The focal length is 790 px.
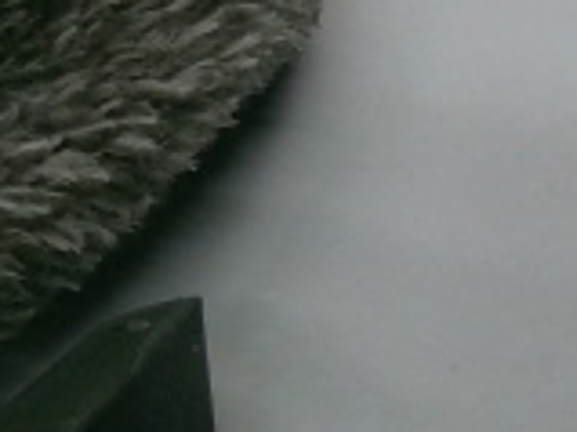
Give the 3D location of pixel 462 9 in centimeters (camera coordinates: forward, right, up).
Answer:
(16.7, 3.7, 4.4)

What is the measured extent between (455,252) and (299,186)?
3.3 centimetres

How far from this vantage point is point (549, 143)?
0.473 feet

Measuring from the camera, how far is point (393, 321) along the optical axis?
133mm

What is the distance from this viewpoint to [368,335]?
0.13m

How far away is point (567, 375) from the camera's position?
0.12m

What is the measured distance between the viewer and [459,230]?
0.14 metres

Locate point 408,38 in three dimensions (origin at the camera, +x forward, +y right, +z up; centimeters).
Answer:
(16.6, 2.5, 3.7)

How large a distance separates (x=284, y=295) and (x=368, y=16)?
6.7 centimetres

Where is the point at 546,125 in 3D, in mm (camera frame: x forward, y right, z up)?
(146, 49, 18)

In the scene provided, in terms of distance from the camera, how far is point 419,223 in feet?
0.47

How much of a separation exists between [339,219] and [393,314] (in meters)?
0.02

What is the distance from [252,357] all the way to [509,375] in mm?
43

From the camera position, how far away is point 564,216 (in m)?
0.14

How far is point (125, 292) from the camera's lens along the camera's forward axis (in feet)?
0.49

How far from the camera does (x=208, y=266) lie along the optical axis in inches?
5.80

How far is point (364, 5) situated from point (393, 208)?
0.05 metres

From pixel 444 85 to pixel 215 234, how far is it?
53 millimetres
